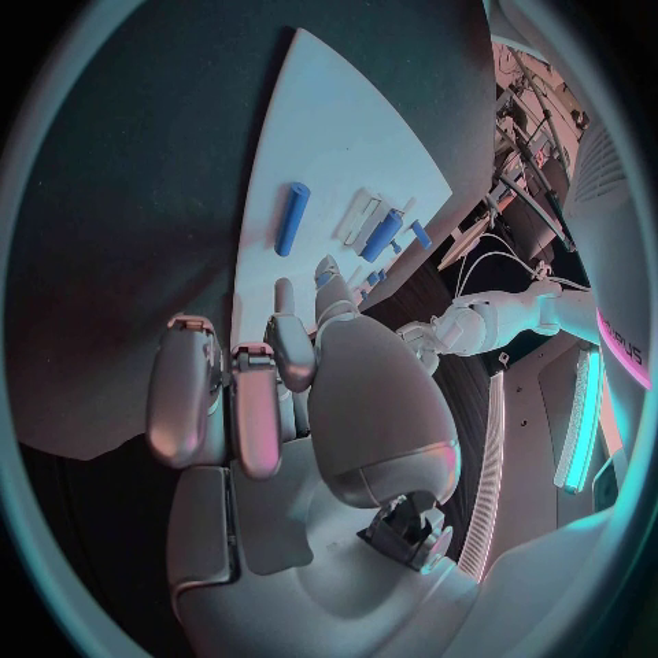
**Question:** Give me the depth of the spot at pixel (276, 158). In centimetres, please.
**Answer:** Approx. 9.1 centimetres

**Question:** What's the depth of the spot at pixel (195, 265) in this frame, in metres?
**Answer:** Approx. 0.115 metres

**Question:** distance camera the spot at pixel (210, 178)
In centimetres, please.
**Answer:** Approx. 7.9 centimetres

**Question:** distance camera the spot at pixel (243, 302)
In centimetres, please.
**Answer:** Approx. 18.5 centimetres

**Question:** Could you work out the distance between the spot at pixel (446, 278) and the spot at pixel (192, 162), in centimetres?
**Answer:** Approx. 279.0 centimetres

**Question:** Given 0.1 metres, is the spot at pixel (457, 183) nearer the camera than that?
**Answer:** No

